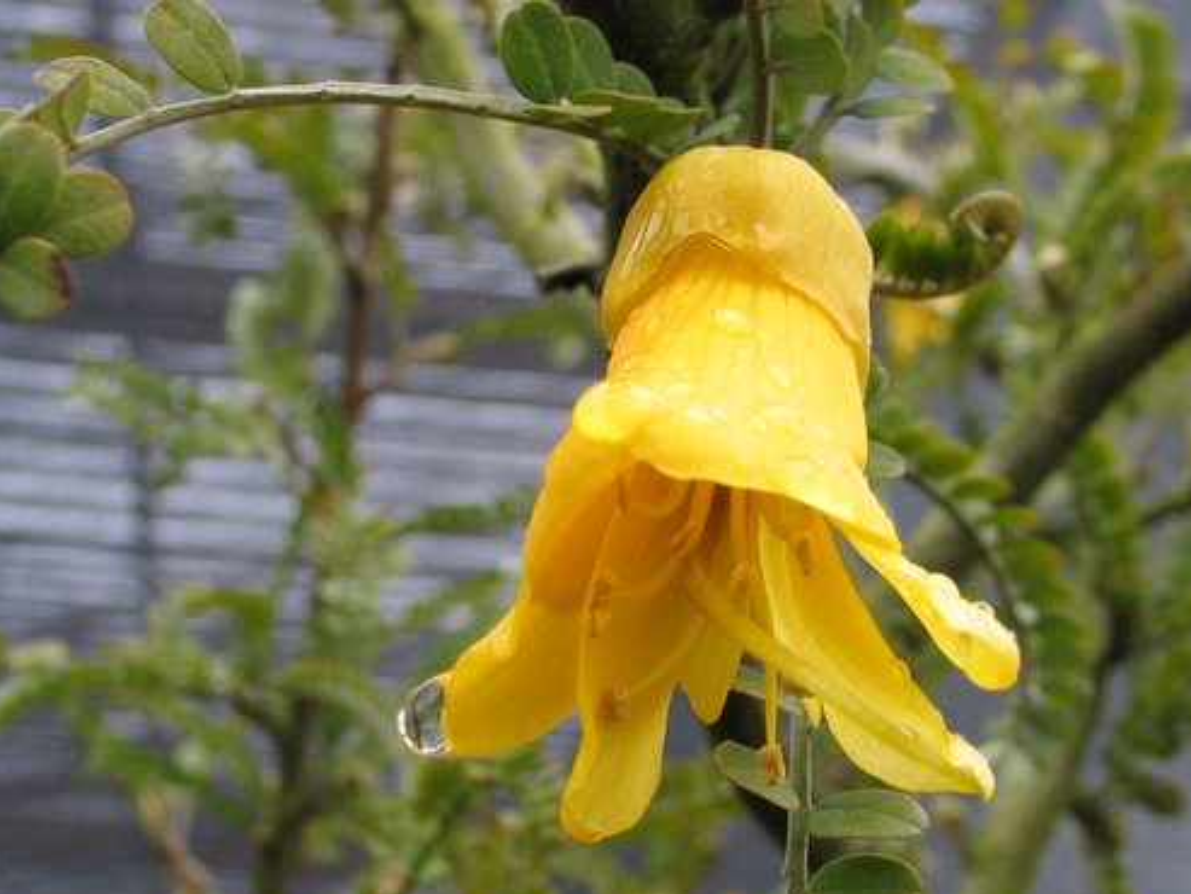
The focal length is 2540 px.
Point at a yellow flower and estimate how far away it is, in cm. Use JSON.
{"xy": [721, 506], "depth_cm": 17.3}
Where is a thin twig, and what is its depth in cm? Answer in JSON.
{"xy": [363, 100], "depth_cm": 15.5}
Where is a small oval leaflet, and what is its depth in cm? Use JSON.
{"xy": [868, 815], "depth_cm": 16.4}
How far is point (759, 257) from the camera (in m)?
0.17
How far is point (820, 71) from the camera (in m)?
0.17
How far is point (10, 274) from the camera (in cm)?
14.7
